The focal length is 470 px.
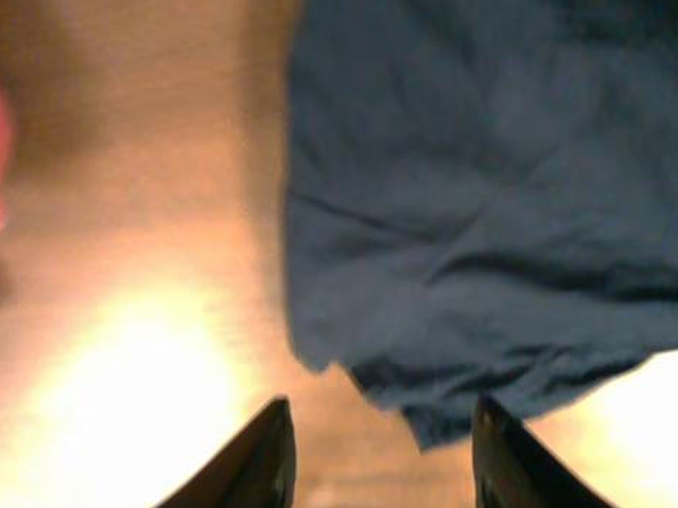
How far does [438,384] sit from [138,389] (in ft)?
0.66

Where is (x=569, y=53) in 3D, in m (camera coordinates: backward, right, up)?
(-0.213, 0.111, 0.096)

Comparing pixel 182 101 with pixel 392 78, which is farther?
pixel 182 101

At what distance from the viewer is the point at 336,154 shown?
9.83 inches

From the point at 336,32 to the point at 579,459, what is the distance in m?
0.30

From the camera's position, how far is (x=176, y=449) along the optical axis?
0.34 meters

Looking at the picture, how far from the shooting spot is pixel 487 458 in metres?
0.08

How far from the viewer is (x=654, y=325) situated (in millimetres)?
250

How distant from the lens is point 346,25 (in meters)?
0.23

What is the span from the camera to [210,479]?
64 mm

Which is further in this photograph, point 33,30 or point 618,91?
point 33,30

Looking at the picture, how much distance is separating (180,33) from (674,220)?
274 millimetres

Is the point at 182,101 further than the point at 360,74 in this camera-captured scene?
Yes

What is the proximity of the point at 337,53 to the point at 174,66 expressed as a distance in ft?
0.28

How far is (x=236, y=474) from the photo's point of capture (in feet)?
0.21

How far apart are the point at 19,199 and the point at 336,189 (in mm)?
189

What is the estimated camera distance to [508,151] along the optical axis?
0.23 metres

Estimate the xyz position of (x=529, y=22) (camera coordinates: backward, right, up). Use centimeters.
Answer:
(-21.2, 9.0, 11.0)

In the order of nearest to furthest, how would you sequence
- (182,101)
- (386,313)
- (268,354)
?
(182,101) → (386,313) → (268,354)

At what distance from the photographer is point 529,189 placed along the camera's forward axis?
0.24m

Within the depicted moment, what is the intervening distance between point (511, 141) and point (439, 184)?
4.3 cm

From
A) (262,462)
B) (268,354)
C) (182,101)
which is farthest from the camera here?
(268,354)

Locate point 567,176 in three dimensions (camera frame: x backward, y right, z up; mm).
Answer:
(-233, 120, 41)
